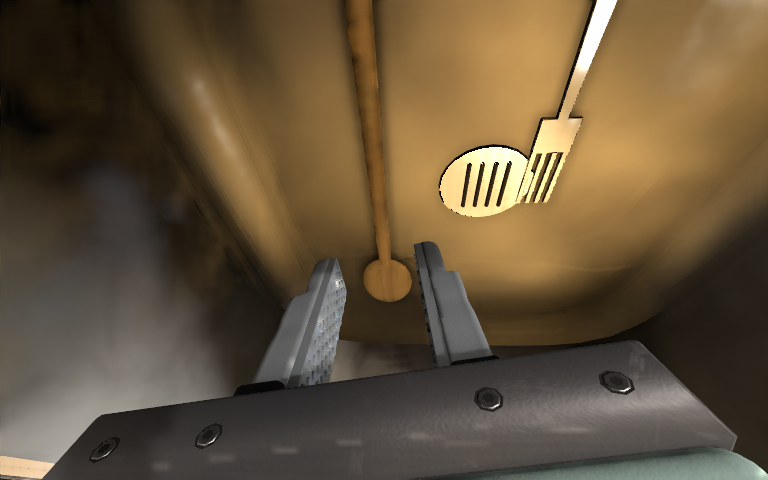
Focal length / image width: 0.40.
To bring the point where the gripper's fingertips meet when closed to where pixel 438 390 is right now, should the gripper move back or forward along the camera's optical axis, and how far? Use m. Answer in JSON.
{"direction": "back", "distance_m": 0.094}

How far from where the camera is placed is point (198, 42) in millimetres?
153

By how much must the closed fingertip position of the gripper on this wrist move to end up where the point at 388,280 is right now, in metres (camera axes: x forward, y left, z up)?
(0.131, -0.006, -0.022)

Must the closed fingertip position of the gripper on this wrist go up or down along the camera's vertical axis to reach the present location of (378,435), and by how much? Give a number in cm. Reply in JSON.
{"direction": "down", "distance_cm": 1.8}

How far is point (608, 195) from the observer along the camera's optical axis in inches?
8.46

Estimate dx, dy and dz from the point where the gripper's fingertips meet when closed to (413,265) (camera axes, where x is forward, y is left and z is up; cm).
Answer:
(13.2, -2.8, -0.9)

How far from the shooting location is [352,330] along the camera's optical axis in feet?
1.17

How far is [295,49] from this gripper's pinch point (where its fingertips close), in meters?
0.11

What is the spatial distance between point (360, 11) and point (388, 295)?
22.5cm

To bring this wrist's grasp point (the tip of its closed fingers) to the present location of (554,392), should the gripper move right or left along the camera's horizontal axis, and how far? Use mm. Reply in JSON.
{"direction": "right", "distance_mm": 30}

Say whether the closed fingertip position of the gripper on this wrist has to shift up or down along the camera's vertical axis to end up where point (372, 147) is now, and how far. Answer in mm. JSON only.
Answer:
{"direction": "up", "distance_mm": 66}

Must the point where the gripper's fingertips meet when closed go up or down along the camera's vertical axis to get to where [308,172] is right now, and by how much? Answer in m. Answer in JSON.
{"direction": "up", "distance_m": 0.058}

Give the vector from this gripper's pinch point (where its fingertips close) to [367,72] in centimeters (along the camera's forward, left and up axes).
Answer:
(-0.1, 0.5, 9.2)

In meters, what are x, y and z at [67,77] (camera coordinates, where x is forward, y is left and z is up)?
(0.119, 0.117, 0.060)

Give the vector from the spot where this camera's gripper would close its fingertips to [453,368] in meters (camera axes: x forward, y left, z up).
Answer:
(-0.090, -0.016, -0.011)

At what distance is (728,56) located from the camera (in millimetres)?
150

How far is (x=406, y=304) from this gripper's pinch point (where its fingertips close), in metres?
0.19

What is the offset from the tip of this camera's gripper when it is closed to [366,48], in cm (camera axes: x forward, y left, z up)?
(-0.8, 0.6, 9.9)

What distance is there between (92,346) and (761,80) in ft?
1.07
